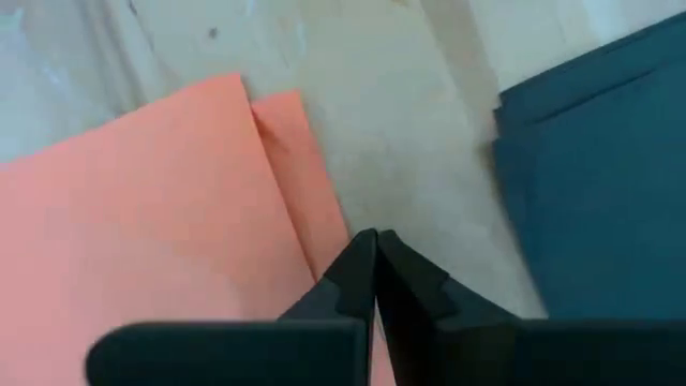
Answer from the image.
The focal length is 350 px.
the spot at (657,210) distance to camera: 10.0 centimeters.
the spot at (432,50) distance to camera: 10.4 centimeters.
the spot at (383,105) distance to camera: 10.6 centimeters.
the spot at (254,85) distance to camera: 10.9 centimeters.
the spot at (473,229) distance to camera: 10.5 centimeters.
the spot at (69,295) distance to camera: 11.6 centimeters.
